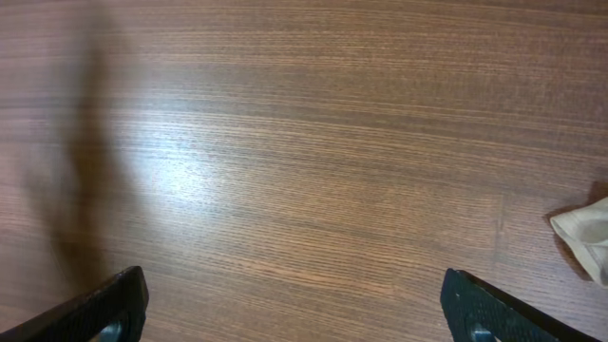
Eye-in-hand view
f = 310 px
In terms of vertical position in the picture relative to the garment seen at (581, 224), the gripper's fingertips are further down.
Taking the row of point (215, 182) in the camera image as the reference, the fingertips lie below it.
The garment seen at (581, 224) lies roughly 10 inches from the fingertips.
